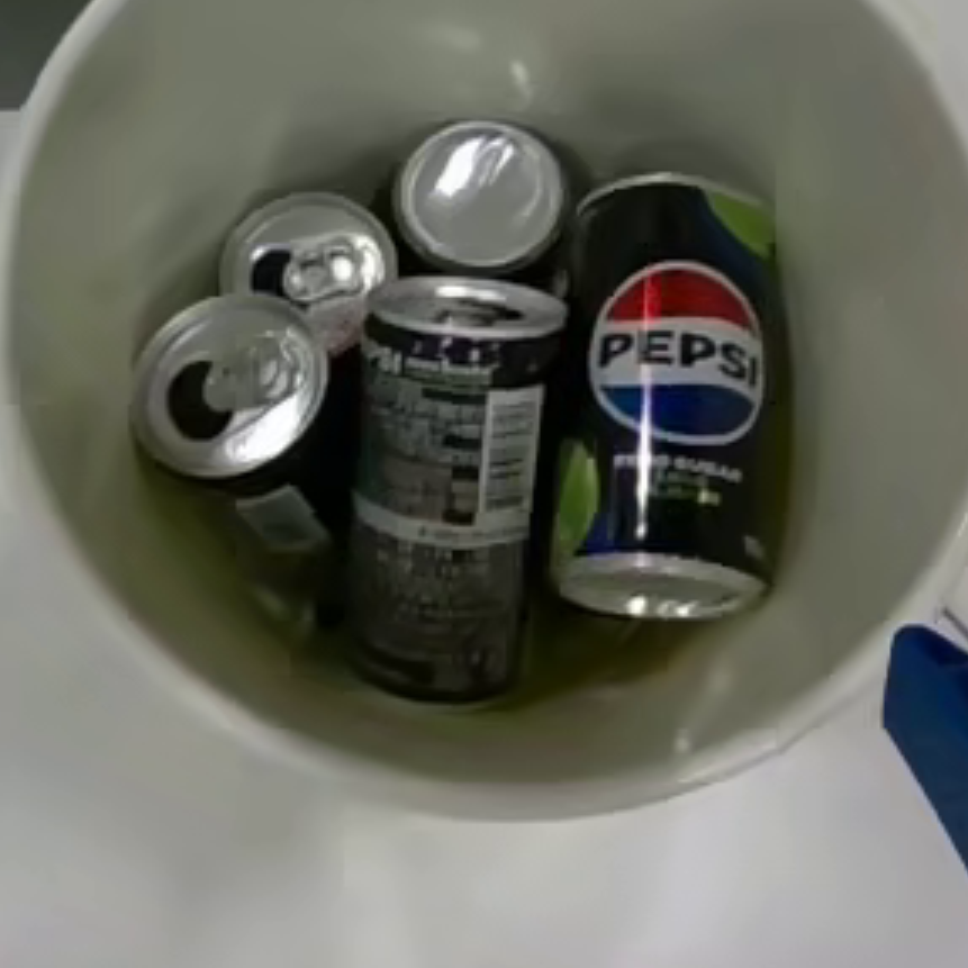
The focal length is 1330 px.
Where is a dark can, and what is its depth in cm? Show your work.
Position in the image: (443, 487)
Edge pixels: (416, 695), (470, 277)
Size in the image = sqrt((470 - 416)^2 + (695 - 277)^2) = 421 px
Physical size ≈ 10.9 cm
Distance = focal length * physical size / size in the image = 1330 * 10.9 / 421 = 34.4 cm
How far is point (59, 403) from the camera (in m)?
0.29
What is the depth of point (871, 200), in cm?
30.6
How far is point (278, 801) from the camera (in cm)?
44.8
